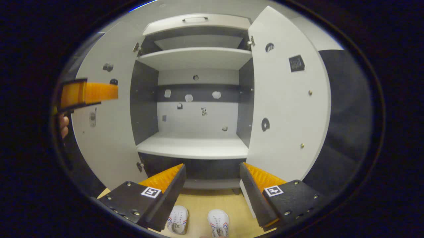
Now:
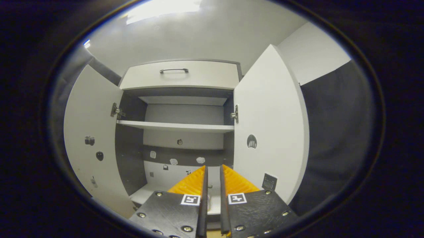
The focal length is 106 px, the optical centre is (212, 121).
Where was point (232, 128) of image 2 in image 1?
[249, 52]
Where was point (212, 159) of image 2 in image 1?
[228, 94]
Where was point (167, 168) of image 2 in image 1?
[181, 106]
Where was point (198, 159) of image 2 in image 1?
[214, 94]
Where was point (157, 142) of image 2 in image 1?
[172, 80]
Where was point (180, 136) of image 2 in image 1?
[196, 72]
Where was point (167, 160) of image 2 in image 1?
[182, 97]
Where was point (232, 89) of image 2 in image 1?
[246, 29]
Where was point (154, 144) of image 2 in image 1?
[170, 83]
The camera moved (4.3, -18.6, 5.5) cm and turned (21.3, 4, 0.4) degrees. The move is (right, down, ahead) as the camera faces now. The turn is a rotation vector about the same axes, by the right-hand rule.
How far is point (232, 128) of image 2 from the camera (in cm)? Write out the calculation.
Same point in image 1: (249, 52)
Lens distortion: too large to triangulate
Depth ≈ 35.7 cm
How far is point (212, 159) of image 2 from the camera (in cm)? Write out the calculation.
Same point in image 1: (228, 94)
Lens distortion: too large to triangulate
Depth ≈ 57.8 cm
